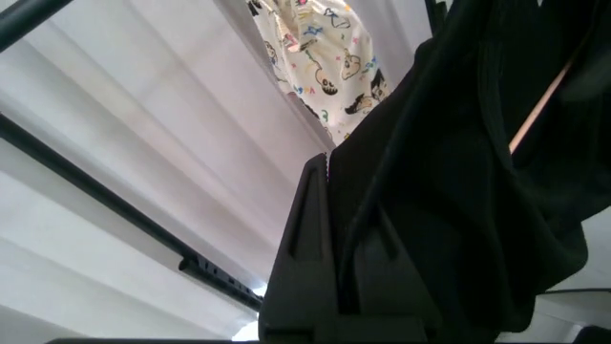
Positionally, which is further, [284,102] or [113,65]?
[284,102]

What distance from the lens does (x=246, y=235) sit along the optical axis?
1146 mm

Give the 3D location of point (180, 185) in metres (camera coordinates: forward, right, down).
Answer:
(0.937, -0.363, 0.040)

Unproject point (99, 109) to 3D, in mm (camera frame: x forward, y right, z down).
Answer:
(747, -487, -153)

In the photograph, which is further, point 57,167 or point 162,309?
point 162,309

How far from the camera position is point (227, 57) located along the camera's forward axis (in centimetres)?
86.4

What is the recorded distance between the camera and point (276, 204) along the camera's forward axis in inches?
44.99

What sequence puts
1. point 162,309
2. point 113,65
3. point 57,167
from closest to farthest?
1. point 57,167
2. point 113,65
3. point 162,309

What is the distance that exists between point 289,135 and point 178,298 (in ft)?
2.171

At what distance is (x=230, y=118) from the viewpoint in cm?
93.5

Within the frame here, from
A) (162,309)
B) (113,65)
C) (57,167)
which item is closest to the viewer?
(57,167)

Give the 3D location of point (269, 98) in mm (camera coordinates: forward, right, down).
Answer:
(985, -101, -233)

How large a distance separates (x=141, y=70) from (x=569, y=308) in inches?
42.62

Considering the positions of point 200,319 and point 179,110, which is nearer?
point 179,110

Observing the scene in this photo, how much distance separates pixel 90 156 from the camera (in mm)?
772

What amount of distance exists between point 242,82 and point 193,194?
0.376m

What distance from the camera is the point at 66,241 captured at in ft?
2.572

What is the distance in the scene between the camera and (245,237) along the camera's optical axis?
1.143m

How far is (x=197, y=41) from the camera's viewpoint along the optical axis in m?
0.804

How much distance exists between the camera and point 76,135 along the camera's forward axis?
73.9cm

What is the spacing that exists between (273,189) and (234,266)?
0.320 m

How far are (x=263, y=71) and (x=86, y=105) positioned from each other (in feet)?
1.542

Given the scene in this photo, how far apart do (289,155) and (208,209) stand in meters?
0.332
